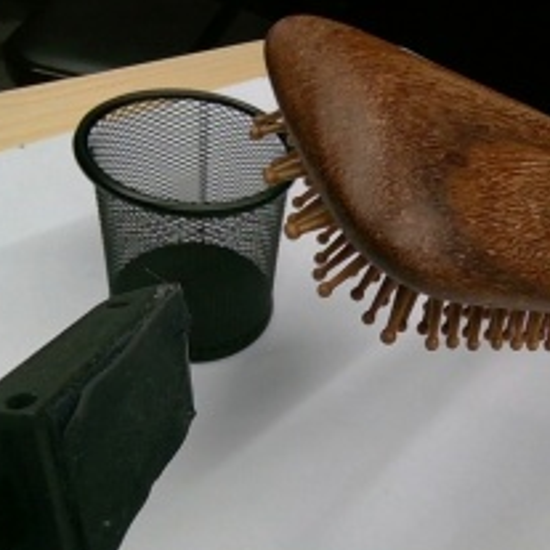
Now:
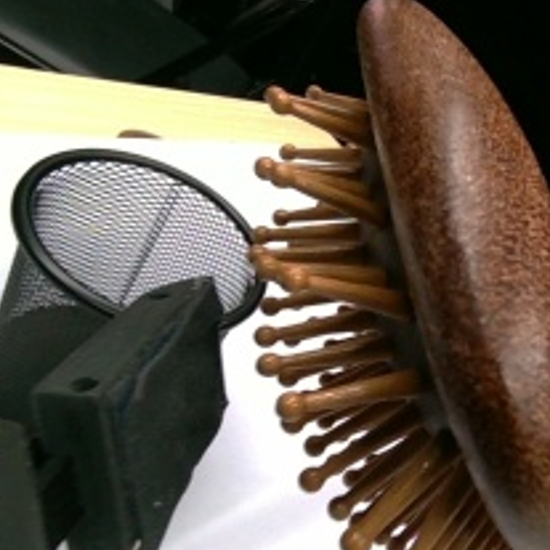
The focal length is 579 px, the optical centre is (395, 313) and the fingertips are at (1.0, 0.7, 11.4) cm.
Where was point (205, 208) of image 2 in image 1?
[236, 117]
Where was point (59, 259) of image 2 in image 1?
[130, 184]
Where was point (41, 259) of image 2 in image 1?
[114, 188]
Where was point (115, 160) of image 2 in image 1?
[146, 99]
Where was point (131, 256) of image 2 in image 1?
[193, 167]
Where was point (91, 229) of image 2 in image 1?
[149, 155]
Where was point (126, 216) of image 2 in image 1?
[174, 137]
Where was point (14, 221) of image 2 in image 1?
[82, 167]
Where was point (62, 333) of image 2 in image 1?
[159, 235]
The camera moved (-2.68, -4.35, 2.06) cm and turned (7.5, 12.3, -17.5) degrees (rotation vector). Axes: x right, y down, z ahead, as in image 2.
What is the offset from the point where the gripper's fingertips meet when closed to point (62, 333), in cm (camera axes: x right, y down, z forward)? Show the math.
In image 1: (159, 235)
Lens distortion: small
With the camera's turn undone = (159, 235) rotated by (-7.5, -12.3, 17.5) degrees = (33, 212)
Parallax in y = 212 - 333 = -121 px
Pixels from centre = 212 - 313 = -101 px
Depth = (focal length · move down - pixels from centre · move ahead) / parallax = (579 · (-4.35) - (-101) · 2.06) / (-121) = (-2518.65 - (-208.06)) / (-121) = -2310.59 / (-121) = 19.1 cm
Right of the camera = (x - centre x) · depth / focal length = (62 - 395) · 19.1 / 579 = -11.0 cm
Down from the camera = (y - centre y) · depth / focal length = (333 - 313) · 19.1 / 579 = 0.7 cm
From the fingertips = (right, down, depth) - fingertips = (-11.0, 0.7, 19.1) - (1.0, 0.7, 11.4) = (-12.0, 0.0, 7.7) cm
If I closed now, would that point be between the fingertips? no
